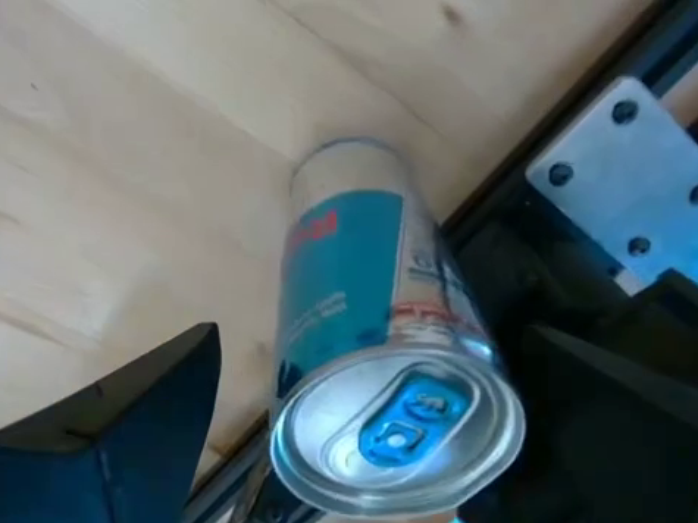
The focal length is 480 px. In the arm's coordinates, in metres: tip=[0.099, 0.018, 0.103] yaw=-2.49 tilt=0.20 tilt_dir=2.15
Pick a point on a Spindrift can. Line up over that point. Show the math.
Spindrift can: pixel (400, 425)
Going straight down, the gripper lands at: (378, 345)
Gap right in the image: about 0.004 m
Gap up in the image: about -0.002 m
Image right, in the arm's axes = (cos(yaw), sin(yaw)) = (cos(-2.49), sin(-2.49)) = (-0.795, -0.606)
Image up, in the arm's axes = (-sin(yaw), cos(yaw)) = (0.606, -0.795)
Move = gap right * image right + gap up * image up = 0.004 * (-0.795, -0.606) + (-0.002) * (0.606, -0.795) = (-0.004, -0.001) m
Goal = tip + move = (0.099, 0.018) + (-0.004, -0.001) = (0.095, 0.017) m
Length of the move = sqrt((-0.004)^2 + (-0.001)^2) = 0.004 m
Lined up before the move (within 0.02 m)? 0.004 < 0.02, so yes
